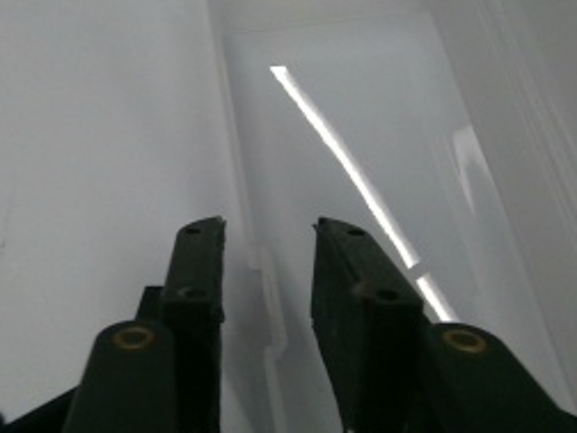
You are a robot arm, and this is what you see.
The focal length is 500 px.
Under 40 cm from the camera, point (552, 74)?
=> Yes
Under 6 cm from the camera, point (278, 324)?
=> No
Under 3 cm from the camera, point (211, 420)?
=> No
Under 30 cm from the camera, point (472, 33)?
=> Yes
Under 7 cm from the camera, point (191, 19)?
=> No
